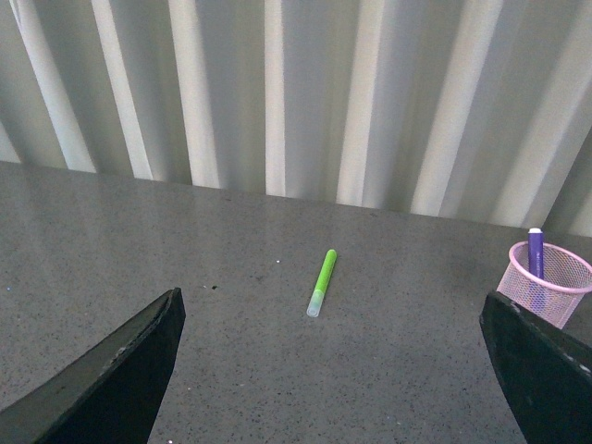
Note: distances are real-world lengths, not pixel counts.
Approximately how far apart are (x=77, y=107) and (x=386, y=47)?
1.906 feet

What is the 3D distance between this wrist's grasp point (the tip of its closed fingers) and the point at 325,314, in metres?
0.37

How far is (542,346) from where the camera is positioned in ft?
0.25

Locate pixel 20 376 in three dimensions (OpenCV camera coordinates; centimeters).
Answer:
(-28.0, 15.1, 37.3)

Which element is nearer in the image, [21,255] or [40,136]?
[21,255]

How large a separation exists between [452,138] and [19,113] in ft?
2.77

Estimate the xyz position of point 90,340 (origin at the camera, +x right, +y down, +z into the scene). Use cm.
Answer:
(-23.2, 12.8, 41.2)

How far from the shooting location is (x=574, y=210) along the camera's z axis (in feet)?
2.24

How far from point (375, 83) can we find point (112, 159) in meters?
0.57

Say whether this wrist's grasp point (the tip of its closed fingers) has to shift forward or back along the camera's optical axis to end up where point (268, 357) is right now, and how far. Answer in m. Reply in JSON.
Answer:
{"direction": "forward", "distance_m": 0.301}

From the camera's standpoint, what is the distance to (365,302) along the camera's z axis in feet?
1.59

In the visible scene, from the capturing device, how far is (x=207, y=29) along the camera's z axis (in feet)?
1.92

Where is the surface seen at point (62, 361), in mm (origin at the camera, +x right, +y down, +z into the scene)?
(-248, 142, 389)

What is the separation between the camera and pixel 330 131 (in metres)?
0.67

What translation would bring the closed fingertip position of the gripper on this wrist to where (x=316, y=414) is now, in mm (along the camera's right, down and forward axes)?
(11, 157, 248)

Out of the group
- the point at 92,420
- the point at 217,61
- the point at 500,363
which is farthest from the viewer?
the point at 217,61

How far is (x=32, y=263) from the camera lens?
52.6cm

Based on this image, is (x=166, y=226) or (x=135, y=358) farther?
(x=166, y=226)

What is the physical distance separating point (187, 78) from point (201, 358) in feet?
1.52

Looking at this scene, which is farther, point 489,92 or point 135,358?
point 489,92

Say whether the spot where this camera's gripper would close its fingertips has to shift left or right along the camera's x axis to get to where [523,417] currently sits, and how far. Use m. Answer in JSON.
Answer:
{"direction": "right", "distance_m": 0.044}

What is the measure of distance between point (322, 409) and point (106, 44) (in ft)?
2.12

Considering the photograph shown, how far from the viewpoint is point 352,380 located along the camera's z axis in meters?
0.38

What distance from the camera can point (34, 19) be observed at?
2.027 feet

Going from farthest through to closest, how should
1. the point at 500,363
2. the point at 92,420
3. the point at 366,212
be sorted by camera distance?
the point at 366,212
the point at 500,363
the point at 92,420

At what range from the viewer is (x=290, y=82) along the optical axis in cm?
60.0

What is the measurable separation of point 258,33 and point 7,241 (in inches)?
20.16
